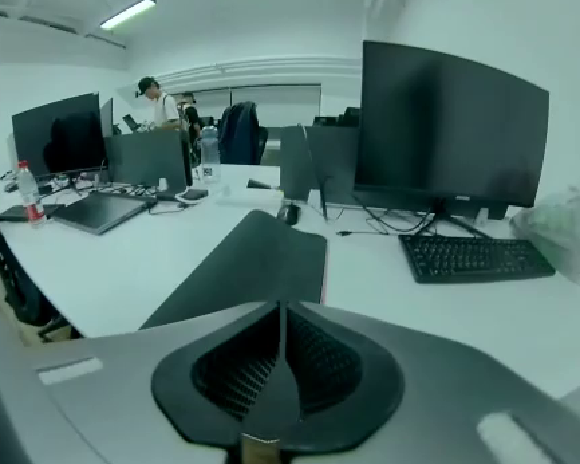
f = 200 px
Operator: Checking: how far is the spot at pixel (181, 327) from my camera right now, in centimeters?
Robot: 7.2 cm.
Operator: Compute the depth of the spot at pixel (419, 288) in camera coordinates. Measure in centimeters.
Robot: 32.8 cm.
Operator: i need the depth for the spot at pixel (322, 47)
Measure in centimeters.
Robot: 224.1 cm.
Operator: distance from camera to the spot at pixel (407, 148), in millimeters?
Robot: 407 mm.
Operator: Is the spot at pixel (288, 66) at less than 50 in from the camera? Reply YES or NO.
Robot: NO.
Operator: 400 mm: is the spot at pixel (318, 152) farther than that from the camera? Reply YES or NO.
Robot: YES.
